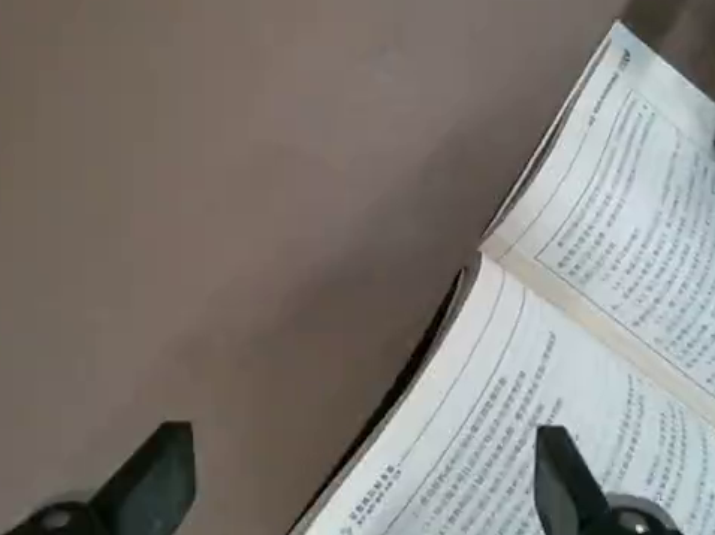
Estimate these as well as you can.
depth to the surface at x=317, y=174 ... 10.5 inches
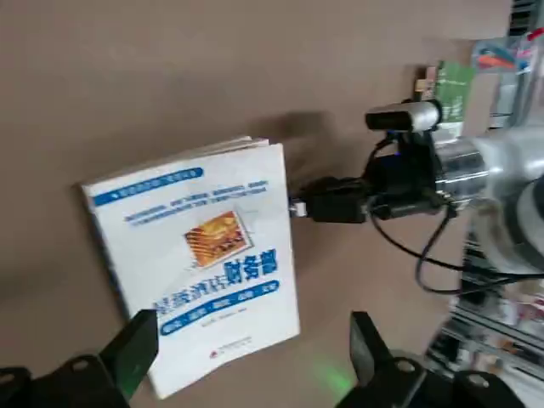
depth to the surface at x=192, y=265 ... 12.3 inches
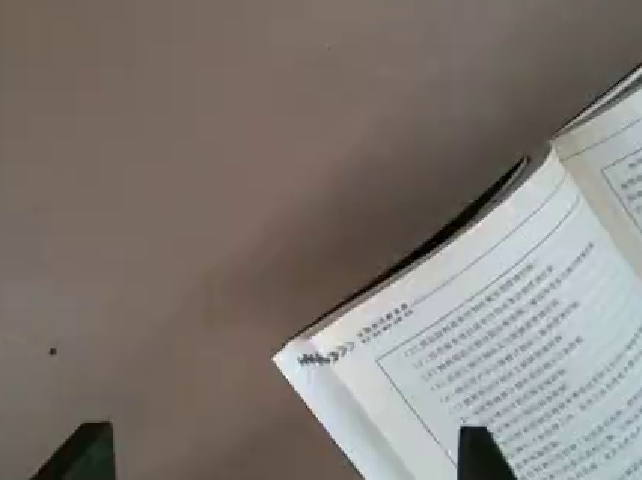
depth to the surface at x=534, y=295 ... 9.6 inches
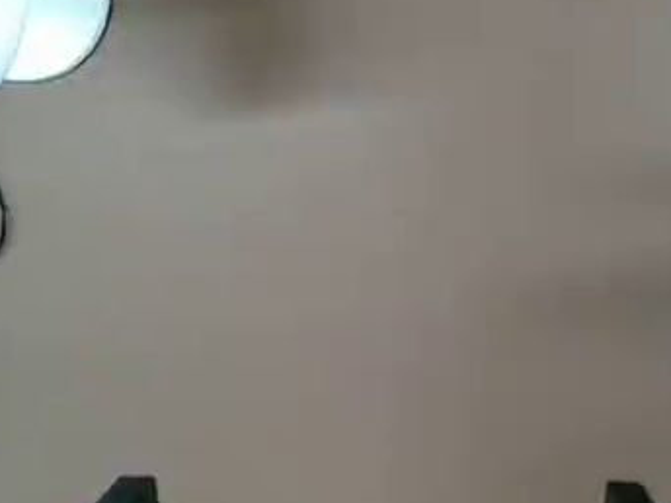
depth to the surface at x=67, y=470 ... 26.9 inches
